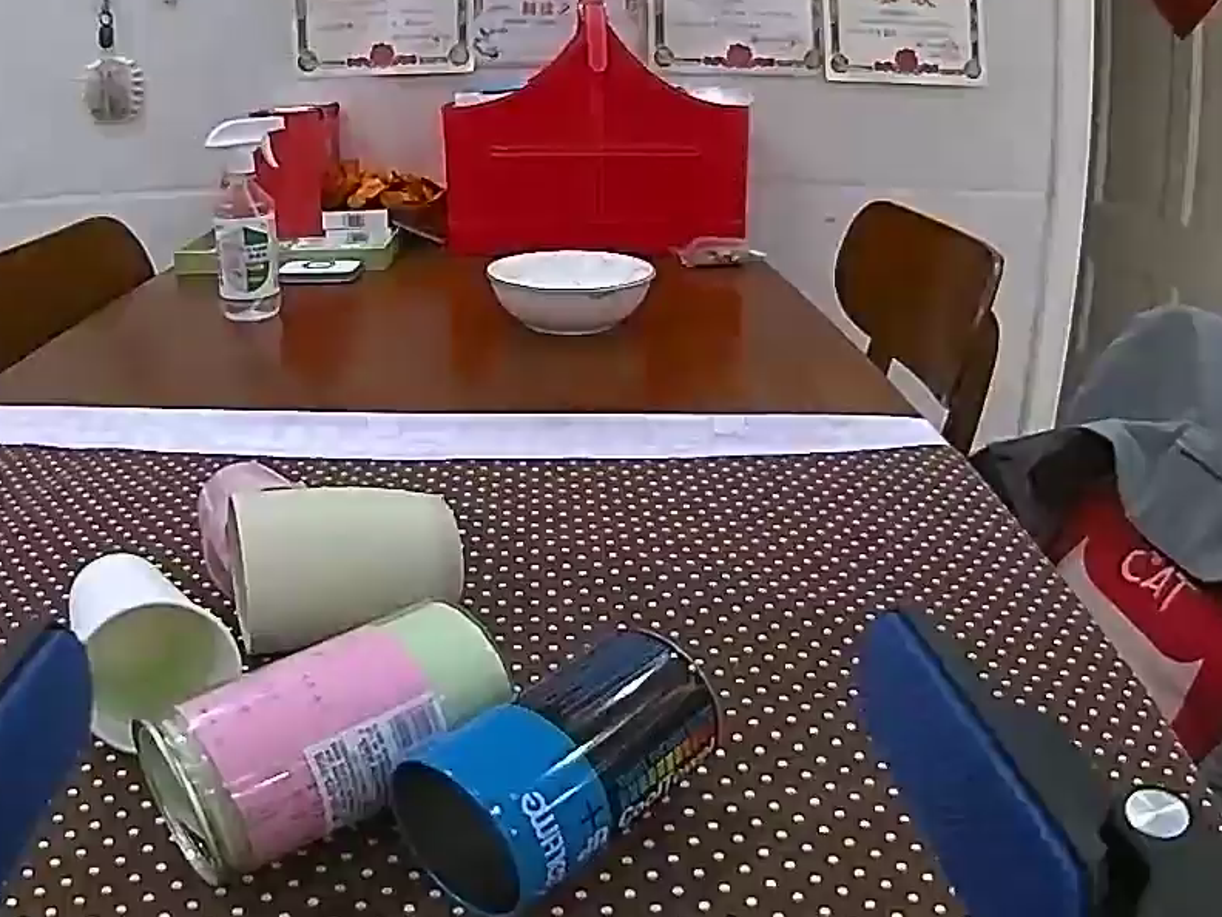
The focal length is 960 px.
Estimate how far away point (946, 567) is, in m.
0.490
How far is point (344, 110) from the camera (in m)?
1.453
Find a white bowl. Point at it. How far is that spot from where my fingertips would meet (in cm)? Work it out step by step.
Where the fingertips would meet: pixel (485, 612), depth ≈ 12.9 cm
White bowl: pixel (568, 294), depth ≈ 89.8 cm
Forward = object depth - fingertip depth = 89.8 - 12.9 = 76.9 cm
Right of the fingertips ≈ 8.5 cm
Down from the fingertips ≈ -8.9 cm
Straight-line distance = sqrt(forward^2 + right^2 + down^2) = sqrt(76.9^2 + 8.5^2 + (-8.9)^2) = 77.9 cm
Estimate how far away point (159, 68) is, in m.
1.448
